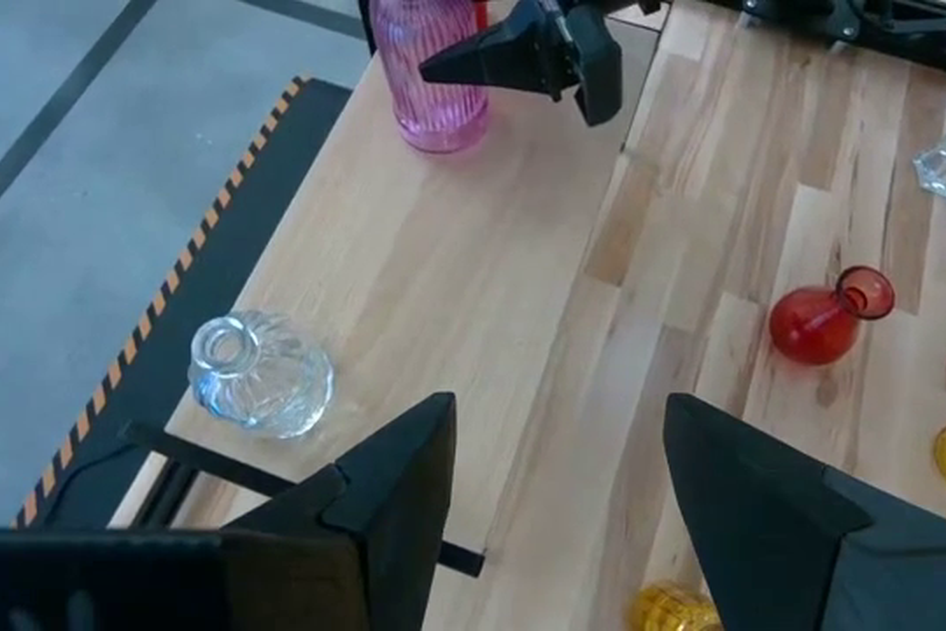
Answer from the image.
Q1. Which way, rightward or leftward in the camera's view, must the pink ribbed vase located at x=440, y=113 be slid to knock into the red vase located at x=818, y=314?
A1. rightward

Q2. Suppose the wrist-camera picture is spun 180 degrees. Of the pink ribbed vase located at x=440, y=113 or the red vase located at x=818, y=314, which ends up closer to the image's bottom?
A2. the pink ribbed vase

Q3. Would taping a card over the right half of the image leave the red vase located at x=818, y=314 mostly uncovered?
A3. no

